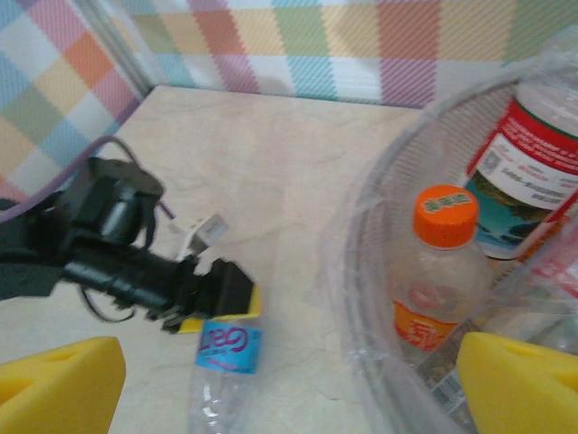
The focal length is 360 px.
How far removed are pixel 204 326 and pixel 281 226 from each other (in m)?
0.208

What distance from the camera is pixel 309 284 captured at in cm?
48.1

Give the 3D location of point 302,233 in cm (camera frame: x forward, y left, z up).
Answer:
(52.8, -1.9, -2.5)

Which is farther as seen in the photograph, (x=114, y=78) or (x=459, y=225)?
(x=114, y=78)

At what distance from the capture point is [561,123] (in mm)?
176

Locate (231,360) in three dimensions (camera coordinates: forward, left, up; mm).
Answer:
(365, 58, -146)

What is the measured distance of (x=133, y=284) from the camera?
320mm

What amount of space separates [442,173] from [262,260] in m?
0.334

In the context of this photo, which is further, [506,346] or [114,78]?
[114,78]

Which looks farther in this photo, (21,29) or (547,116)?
(21,29)

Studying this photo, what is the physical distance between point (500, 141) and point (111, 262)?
0.306m

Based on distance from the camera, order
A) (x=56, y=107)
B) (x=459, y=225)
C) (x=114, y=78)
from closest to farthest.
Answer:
(x=459, y=225)
(x=56, y=107)
(x=114, y=78)

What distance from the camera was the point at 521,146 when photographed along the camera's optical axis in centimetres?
19.3

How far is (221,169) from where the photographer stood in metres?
0.648

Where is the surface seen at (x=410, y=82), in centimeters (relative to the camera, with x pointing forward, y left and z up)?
(59.6, -20.1, 22.2)

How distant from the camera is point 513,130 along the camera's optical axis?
0.645 feet

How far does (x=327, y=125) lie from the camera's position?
640mm

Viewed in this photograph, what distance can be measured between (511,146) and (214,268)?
275 millimetres

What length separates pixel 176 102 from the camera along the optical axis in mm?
811

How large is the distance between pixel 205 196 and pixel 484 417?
577 millimetres

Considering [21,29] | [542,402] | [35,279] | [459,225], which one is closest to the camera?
[542,402]

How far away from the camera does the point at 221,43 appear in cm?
69.7

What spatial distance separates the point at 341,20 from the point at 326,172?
0.236 metres
